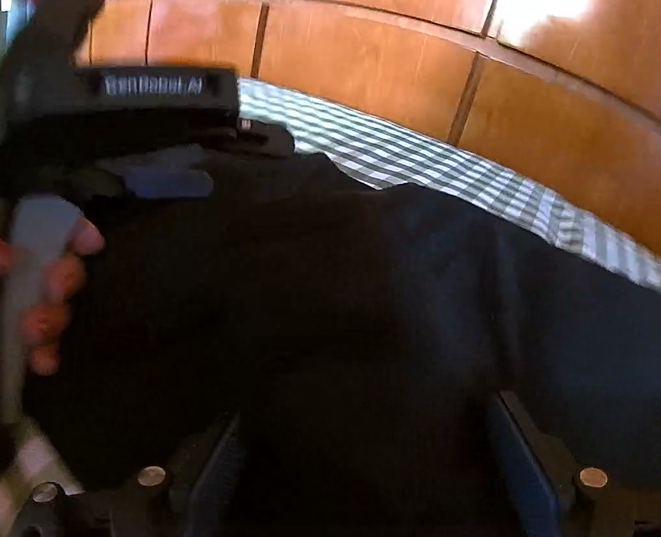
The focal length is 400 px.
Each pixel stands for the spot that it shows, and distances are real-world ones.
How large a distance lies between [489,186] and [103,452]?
1.197ft

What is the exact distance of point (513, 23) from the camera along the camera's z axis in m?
0.379

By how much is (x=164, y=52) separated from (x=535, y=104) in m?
0.733

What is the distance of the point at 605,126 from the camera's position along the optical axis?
37.1 centimetres

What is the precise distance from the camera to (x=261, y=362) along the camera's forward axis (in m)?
0.127

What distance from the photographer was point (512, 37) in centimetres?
38.9

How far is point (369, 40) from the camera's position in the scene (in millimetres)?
493

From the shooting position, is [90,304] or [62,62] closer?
[62,62]

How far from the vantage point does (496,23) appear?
1.283 feet

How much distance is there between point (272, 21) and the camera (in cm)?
55.9

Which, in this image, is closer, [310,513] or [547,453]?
[547,453]

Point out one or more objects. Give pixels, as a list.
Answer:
- pants [439, 304]

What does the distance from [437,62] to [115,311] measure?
0.480m

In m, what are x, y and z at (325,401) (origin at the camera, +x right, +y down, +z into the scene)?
(-0.002, 0.040, 0.114)

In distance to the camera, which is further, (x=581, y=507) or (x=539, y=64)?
(x=539, y=64)

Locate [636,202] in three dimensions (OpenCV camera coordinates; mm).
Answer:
(376, -87, 385)

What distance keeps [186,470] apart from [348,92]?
0.564 metres

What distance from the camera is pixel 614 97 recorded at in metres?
0.349
